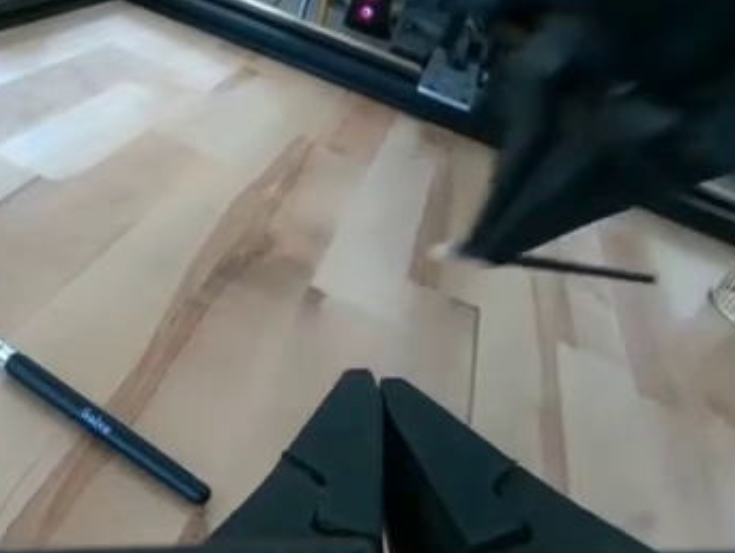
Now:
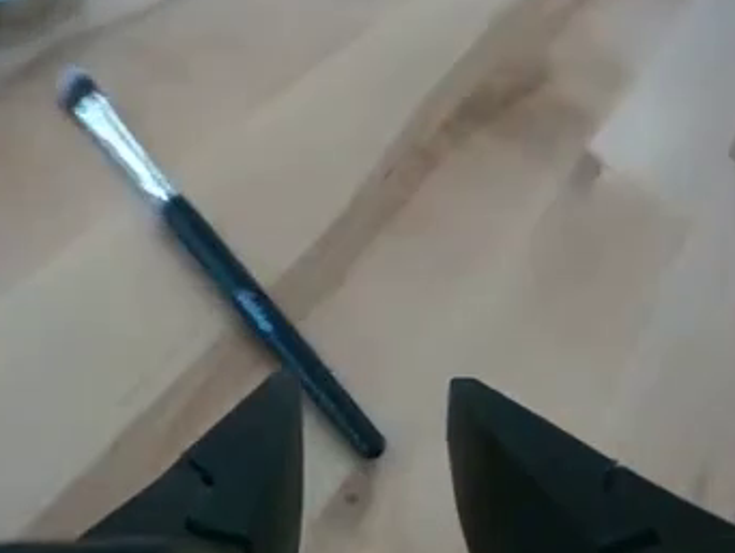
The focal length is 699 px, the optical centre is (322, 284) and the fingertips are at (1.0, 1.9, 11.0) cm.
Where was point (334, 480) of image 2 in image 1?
[180, 524]
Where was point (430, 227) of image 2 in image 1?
[211, 350]
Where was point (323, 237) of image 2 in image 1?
[136, 368]
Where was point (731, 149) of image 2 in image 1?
[408, 273]
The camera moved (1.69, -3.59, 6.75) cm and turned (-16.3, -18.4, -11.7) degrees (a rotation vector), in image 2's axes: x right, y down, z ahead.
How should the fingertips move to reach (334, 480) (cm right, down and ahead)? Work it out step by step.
Match in image 1: (180, 524)
Lens distortion: small
With the camera's turn undone = (180, 524) rotated by (16.3, 18.4, 11.7) degrees = (385, 305)
Parallax in y = 305 - 480 = -175 px
Pixels from centre = 305 - 284 = 21 px
Depth = (focal length * move down - pixels from centre * move ahead) / parallax = (699 * (-3.59) - 21 * 6.75) / (-175) = (-2509.41 - 141.75) / (-175) = -2651.16 / (-175) = 15.1 cm
Right of the camera = (x - centre x) * depth / focal length = (334 - 322) * 15.1 / 699 = 0.3 cm
Down from the camera = (y - centre y) * depth / focal length = (480 - 284) * 15.1 / 699 = 4.2 cm
From the fingertips = (right, down, depth) - fingertips = (0.3, 4.2, 15.1) - (1.0, 1.9, 11.0) = (-0.7, 2.3, 4.1) cm
If I closed now, would that point be between the fingertips? no
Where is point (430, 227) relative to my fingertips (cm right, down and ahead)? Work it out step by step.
Match in image 1: (211, 350)
Lens distortion: small
With the camera's turn undone = (211, 350) rotated by (16.3, 18.4, 11.7) degrees = (447, 148)
Parallax in y = 148 - 227 = -79 px
Pixels from centre = 148 - 284 = -136 px
Depth = (focal length * move down - pixels from centre * move ahead) / parallax = (699 * (-3.59) - (-136) * 6.75) / (-79) = (-2509.41 - (-918)) / (-79) = -1591.41 / (-79) = 20.1 cm
Right of the camera = (x - centre x) * depth / focal length = (430 - 322) * 20.1 / 699 = 3.1 cm
Down from the camera = (y - centre y) * depth / focal length = (227 - 284) * 20.1 / 699 = -1.6 cm
From the fingertips = (right, down, depth) - fingertips = (3.1, -1.6, 20.1) - (1.0, 1.9, 11.0) = (2.1, -3.5, 9.1) cm
If I closed now, would that point be between the fingertips? no
